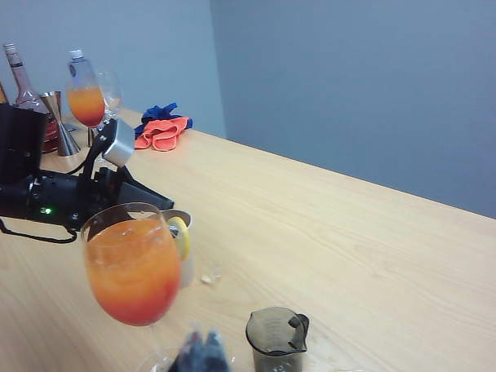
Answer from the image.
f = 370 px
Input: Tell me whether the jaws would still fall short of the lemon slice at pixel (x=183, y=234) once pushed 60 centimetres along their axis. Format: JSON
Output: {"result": false}
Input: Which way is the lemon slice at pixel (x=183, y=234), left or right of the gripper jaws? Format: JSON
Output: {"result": "left"}
